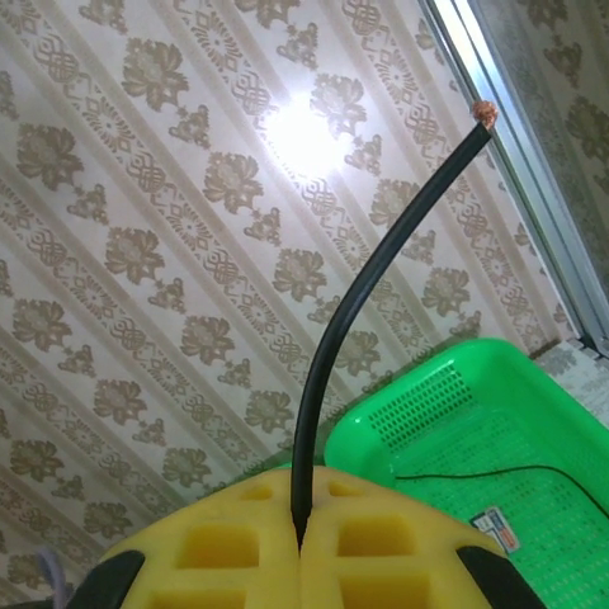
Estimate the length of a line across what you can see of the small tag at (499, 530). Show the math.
Physical span ≈ 5.0 cm
Edges: (481, 512), (517, 548)
Apparent span = √((517 − 481)² + (548 − 512)²) = 51 px
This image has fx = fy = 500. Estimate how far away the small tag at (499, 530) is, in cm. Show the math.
Distance = focal length × physical span / apparent span = 500 × 5.0 / 51 = 49.0 cm
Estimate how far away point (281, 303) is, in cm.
61.4
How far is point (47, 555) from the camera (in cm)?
68.8
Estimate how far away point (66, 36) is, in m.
0.48
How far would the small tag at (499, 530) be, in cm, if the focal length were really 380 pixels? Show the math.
Distance = focal length × physical span / apparent span = 380 × 5.0 / 51 = 37.3 cm
